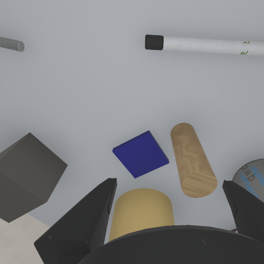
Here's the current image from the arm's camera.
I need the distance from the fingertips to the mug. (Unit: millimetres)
120 mm.

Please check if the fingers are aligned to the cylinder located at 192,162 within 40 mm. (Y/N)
Y.

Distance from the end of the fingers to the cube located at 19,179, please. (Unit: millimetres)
137 mm.

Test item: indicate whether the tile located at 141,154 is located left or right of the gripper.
Left.

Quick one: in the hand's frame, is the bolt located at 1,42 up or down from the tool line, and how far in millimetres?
Up: 72 mm.

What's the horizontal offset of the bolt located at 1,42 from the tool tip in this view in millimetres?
Left: 128 mm.

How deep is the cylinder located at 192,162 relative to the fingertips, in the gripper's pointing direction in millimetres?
28 mm.

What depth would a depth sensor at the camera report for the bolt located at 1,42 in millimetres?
144 mm.

